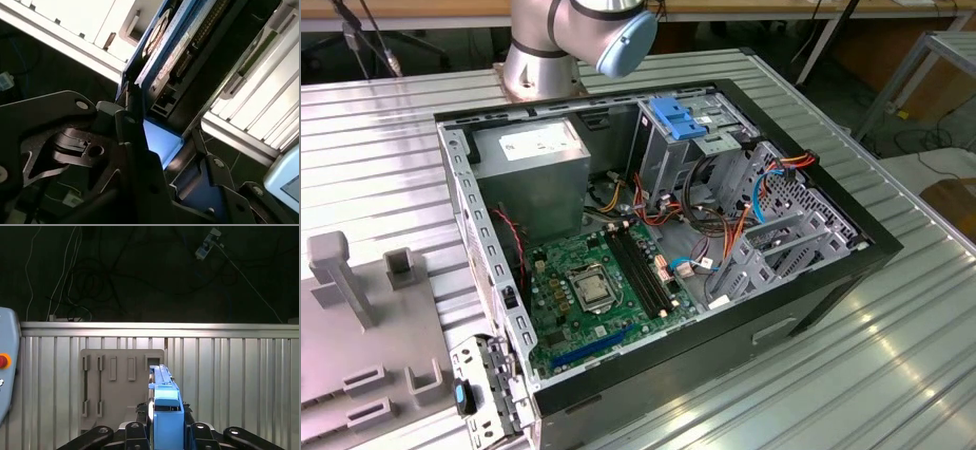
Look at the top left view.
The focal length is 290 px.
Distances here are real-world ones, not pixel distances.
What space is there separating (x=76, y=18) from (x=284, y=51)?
0.317 meters

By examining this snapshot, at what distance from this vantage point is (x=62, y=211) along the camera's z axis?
1675 millimetres

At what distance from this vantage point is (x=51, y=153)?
10.1cm

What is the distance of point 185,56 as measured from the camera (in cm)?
13.1

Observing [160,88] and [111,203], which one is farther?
[160,88]

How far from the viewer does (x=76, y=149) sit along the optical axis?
0.346 ft

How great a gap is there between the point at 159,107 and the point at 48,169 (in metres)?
0.059

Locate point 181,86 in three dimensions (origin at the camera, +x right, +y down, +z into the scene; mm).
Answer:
(14, -11, 134)

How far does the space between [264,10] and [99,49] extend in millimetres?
359

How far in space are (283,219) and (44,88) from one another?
1.372 m

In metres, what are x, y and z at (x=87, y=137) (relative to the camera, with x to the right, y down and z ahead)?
(-0.023, 0.009, 0.106)

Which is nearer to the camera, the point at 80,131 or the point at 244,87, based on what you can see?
the point at 80,131

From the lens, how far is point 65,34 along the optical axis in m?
0.442

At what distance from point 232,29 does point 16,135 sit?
0.310 feet

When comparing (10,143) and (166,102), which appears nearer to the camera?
(10,143)

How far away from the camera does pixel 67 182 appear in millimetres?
1589

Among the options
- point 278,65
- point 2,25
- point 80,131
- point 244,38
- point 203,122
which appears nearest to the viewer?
point 80,131

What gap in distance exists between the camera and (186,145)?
0.449ft

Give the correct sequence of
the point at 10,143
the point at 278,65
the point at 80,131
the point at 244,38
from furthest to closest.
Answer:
the point at 278,65 > the point at 244,38 > the point at 80,131 > the point at 10,143

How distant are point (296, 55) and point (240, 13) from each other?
387mm

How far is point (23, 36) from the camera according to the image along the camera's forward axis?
125.8 centimetres

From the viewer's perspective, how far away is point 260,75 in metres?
0.472

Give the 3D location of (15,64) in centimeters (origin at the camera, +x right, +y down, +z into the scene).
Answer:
(-61.1, -21.4, 130.8)
